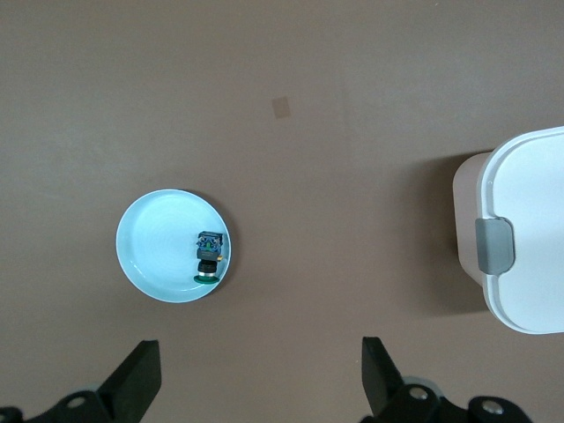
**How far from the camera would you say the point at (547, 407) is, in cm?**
57 cm

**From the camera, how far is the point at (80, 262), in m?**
0.57 m

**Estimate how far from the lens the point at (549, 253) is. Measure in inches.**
15 in

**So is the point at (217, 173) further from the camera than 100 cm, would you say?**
no

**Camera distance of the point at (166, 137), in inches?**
21 in

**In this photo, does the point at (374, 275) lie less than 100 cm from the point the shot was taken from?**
yes

